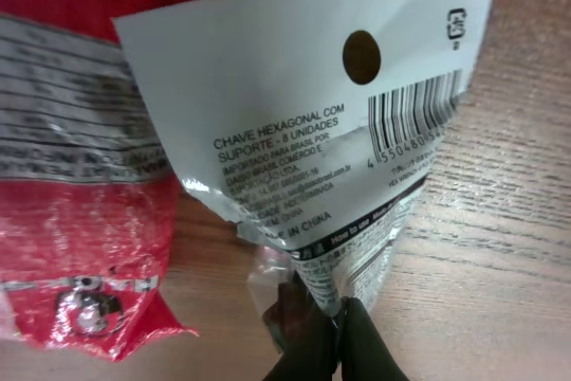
**Question:** Relative to my fingertips, how far to the side is the red crinkly plastic snack packet?
**Answer:** 52 mm left

